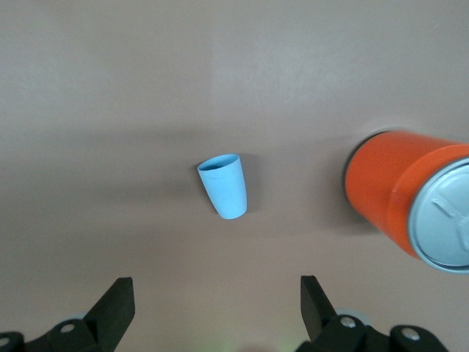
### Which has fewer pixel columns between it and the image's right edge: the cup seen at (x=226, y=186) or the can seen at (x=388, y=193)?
the can

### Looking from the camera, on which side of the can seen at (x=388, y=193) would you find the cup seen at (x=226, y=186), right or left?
left

